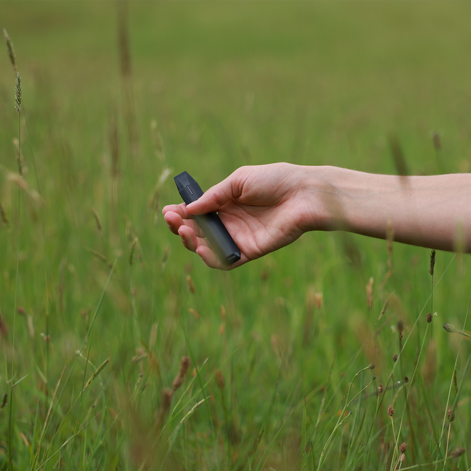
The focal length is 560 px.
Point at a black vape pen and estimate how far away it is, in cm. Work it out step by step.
Position in the image: (209, 221)
Opposite edges: (179, 174), (234, 261)
Size in pixels = sqrt((234 - 179)^2 + (261 - 174)^2) = 103 px
Real size ≈ 10.6 cm
Depth = focal length * real size / size in pixels = 560 * 10.6 / 103 = 57.6 cm
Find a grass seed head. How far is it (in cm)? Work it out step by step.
Position in the image: (10, 50)
Opposite edges: (4, 28), (16, 72)
Size in pixels = sqrt((16 - 4)^2 + (72 - 28)^2) = 46 px
Real size ≈ 3.8 cm
Depth = focal length * real size / size in pixels = 560 * 3.8 / 46 = 46.3 cm
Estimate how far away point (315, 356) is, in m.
0.657
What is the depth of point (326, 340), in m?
0.686
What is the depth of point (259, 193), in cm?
59.2
